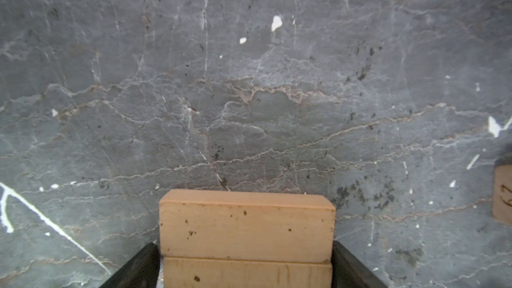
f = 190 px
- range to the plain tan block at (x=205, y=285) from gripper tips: 1.9 centimetres
